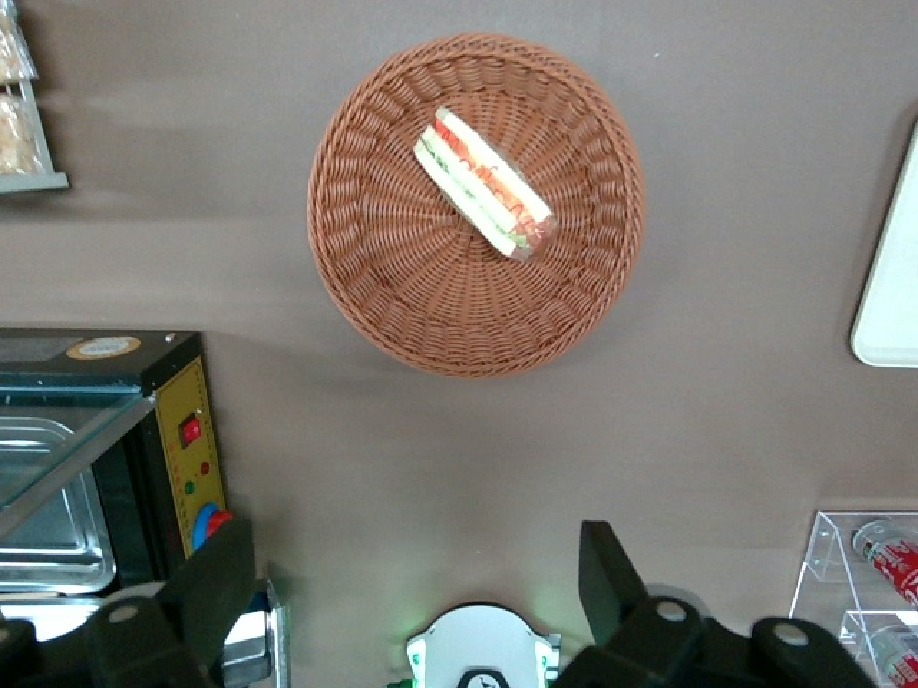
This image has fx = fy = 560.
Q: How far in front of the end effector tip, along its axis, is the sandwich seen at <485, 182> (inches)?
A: Roughly 11.6 inches
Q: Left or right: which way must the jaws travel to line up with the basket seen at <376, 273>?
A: Left
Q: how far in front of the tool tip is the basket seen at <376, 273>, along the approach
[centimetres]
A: Roughly 39.7 centimetres
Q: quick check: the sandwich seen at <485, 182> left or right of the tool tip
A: Right
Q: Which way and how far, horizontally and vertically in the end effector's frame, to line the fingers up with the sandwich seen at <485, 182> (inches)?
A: Right by 1.2 inches, up by 5.4 inches
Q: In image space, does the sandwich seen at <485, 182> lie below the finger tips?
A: No
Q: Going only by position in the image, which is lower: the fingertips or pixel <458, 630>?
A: Pixel <458, 630>
